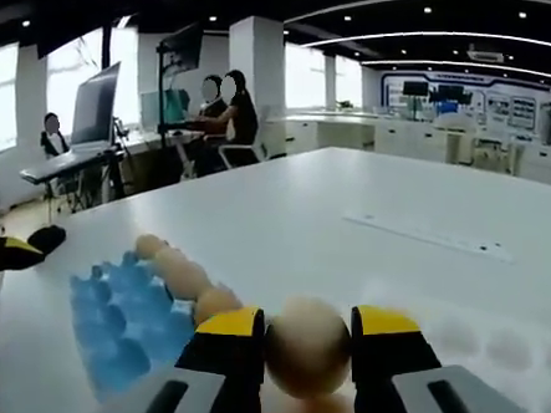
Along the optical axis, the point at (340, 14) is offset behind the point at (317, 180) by 3.42 m.
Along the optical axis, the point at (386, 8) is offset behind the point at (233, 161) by 1.15 m.
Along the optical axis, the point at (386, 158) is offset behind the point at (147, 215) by 0.37 m.
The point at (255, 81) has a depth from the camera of 4.25 m.
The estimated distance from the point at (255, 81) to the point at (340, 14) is 2.28 m.
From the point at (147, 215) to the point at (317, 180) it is 0.42 m.
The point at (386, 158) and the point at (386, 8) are 4.54 m apart.
